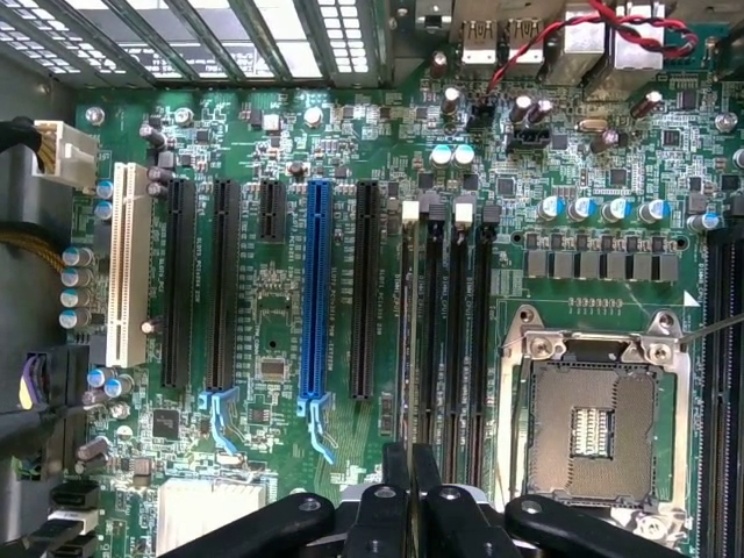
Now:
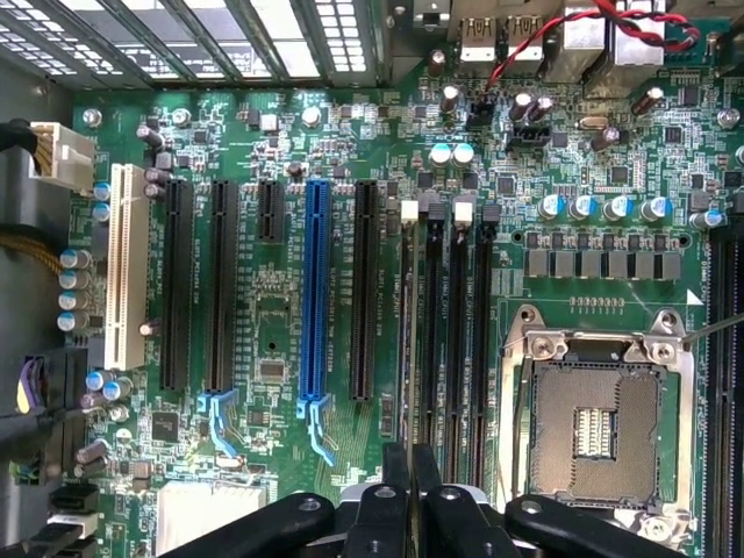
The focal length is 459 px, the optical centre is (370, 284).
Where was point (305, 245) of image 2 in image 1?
[306, 245]
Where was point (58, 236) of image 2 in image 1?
[61, 234]
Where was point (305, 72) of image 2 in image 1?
[307, 73]
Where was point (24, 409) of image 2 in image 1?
[27, 406]
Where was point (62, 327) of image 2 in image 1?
[64, 324]
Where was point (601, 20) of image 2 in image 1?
[601, 24]
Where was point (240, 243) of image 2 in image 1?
[241, 242]
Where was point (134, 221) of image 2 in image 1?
[136, 219]
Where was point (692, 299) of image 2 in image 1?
[689, 300]
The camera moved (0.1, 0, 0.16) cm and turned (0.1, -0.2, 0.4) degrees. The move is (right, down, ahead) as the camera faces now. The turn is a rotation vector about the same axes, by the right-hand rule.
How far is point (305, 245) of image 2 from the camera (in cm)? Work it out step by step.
In image 1: (306, 245)
Lens distortion: small
Without the rotation = (306, 245) rotated by (-0.1, 0.2, -0.4) degrees = (307, 246)
Disparity in x = 307 - 305 = 2 px, too small to triangulate
Depth by eye ~ 19.1 cm
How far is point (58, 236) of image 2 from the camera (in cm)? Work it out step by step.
In image 1: (61, 234)
Lens distortion: small
Without the rotation = (61, 234) rotated by (-0.1, 0.2, -0.4) degrees = (63, 237)
Disparity in x = 63 - 58 = 5 px, too small to triangulate
Depth by eye ~ 20.4 cm
